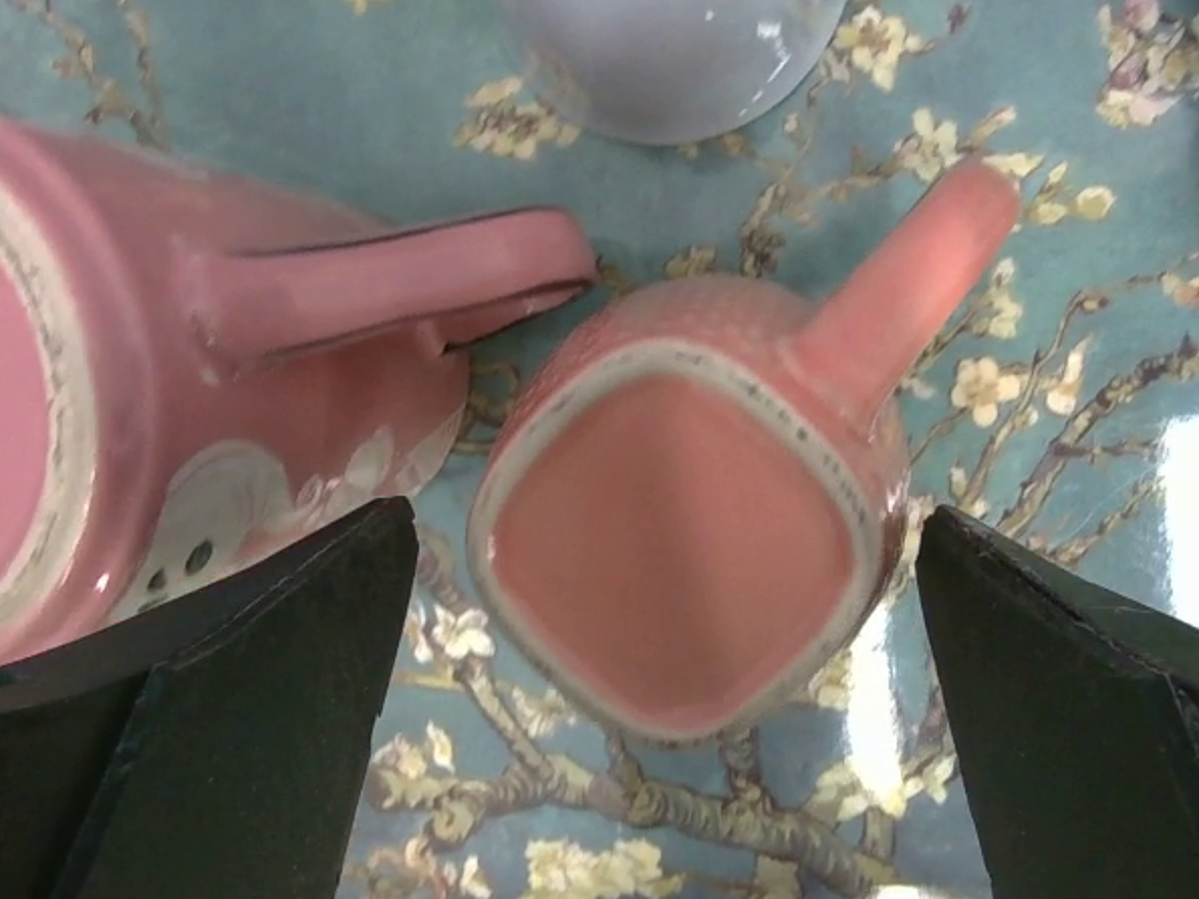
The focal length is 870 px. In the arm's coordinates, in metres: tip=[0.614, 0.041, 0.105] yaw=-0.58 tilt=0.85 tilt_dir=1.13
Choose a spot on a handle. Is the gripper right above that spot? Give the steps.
Handle: at (877, 323)
Where the gripper would land: (657, 528)
Offset right in the picture: about 0.037 m
Offset up in the picture: about 0.034 m
Picture right, in the arm's axes = (cos(yaw), sin(yaw)) = (cos(-0.58), sin(-0.58)) = (0.836, -0.548)
Picture up, in the arm's axes = (-sin(yaw), cos(yaw)) = (0.548, 0.836)
Move = offset right * picture right + offset up * picture up = 0.037 * (0.836, -0.548) + 0.034 * (0.548, 0.836) = (0.050, 0.008) m
New position = tip + move = (0.614, 0.041) + (0.050, 0.008) = (0.664, 0.049) m
Length of the move = sqrt(0.050^2 + 0.008^2) = 0.051 m
Lined up (within 0.02 m)? 0.051 >= 0.02, so no
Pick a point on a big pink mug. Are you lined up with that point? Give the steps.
Big pink mug: at (129, 369)
Where the gripper would land: (657, 528)
Offset right in the picture: about -0.062 m
Offset up in the picture: about 0.027 m
Picture right, in the arm's axes = (cos(yaw), sin(yaw)) = (cos(-0.58), sin(-0.58)) = (0.836, -0.548)
Picture up, in the arm's axes = (-sin(yaw), cos(yaw)) = (0.548, 0.836)
Move = offset right * picture right + offset up * picture up = -0.062 * (0.836, -0.548) + 0.027 * (0.548, 0.836) = (-0.037, 0.057) m
New position = tip + move = (0.614, 0.041) + (-0.037, 0.057) = (0.577, 0.098) m
Length of the move = sqrt((-0.037)^2 + 0.057^2) = 0.068 m
Lined up (within 0.02 m)? 0.068 >= 0.02, so no
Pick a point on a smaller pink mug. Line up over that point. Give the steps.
Smaller pink mug: at (694, 504)
Where the gripper would land: (657, 528)
Offset right in the picture: about 0.011 m
Offset up in the picture: about 0.009 m
Picture right, in the arm's axes = (cos(yaw), sin(yaw)) = (cos(-0.58), sin(-0.58)) = (0.836, -0.548)
Picture up, in the arm's axes = (-sin(yaw), cos(yaw)) = (0.548, 0.836)
Move = offset right * picture right + offset up * picture up = 0.011 * (0.836, -0.548) + 0.009 * (0.548, 0.836) = (0.014, 0.001) m
New position = tip + move = (0.614, 0.041) + (0.014, 0.001) = (0.628, 0.042) m
Length of the move = sqrt(0.014^2 + 0.001^2) = 0.014 m
Lined up to begin with (within 0.02 m)? 0.014 < 0.02, so yes
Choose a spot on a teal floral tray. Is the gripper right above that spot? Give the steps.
Teal floral tray: at (1149, 426)
Where the gripper would land: (657, 528)
Offset right in the picture: about 0.104 m
Offset up in the picture: about 0.014 m
Picture right, in the arm's axes = (cos(yaw), sin(yaw)) = (cos(-0.58), sin(-0.58)) = (0.836, -0.548)
Picture up, in the arm's axes = (-sin(yaw), cos(yaw)) = (0.548, 0.836)
Move = offset right * picture right + offset up * picture up = 0.104 * (0.836, -0.548) + 0.014 * (0.548, 0.836) = (0.095, -0.045) m
New position = tip + move = (0.614, 0.041) + (0.095, -0.045) = (0.709, -0.004) m
Length of the move = sqrt(0.095^2 + (-0.045)^2) = 0.105 m
Lined up (within 0.02 m)? 0.105 >= 0.02, so no
